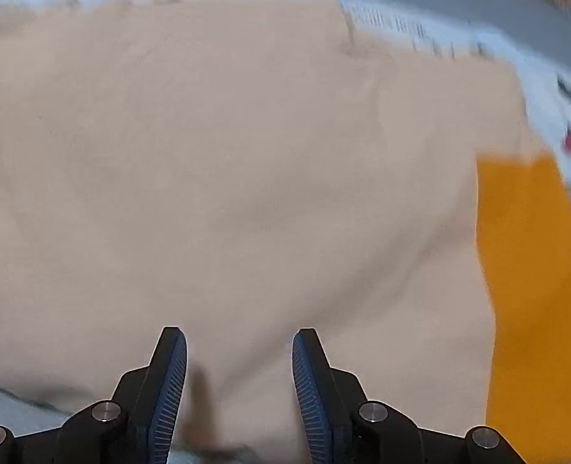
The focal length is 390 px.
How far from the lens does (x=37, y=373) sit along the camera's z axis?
16.5 centimetres

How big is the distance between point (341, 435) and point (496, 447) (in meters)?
0.037

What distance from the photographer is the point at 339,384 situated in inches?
3.76

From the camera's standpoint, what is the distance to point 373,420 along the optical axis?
78 mm

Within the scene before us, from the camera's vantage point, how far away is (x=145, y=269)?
0.654ft

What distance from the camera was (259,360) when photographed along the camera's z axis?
7.21 inches

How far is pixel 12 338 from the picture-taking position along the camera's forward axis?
0.168m

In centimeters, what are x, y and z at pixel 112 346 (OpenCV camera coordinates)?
(-8.7, 5.9, 17.7)

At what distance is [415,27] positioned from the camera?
18.27 inches

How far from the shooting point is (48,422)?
0.513ft

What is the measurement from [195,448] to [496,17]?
791 millimetres

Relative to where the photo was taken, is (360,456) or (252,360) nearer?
(360,456)

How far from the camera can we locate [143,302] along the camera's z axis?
0.627 feet

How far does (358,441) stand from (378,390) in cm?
12.2

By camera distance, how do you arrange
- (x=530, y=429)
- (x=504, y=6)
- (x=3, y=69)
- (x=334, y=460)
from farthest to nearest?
(x=504, y=6), (x=3, y=69), (x=530, y=429), (x=334, y=460)

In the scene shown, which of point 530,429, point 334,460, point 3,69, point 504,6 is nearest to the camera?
point 334,460

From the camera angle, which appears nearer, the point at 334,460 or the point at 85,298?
the point at 334,460

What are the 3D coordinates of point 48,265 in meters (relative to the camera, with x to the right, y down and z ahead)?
(-0.135, 0.019, 0.192)

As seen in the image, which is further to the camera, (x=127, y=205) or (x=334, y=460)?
(x=127, y=205)

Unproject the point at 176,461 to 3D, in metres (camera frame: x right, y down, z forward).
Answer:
(-0.050, 0.111, 0.159)

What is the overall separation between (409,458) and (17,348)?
7.81 inches

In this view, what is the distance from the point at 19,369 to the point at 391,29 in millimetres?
527
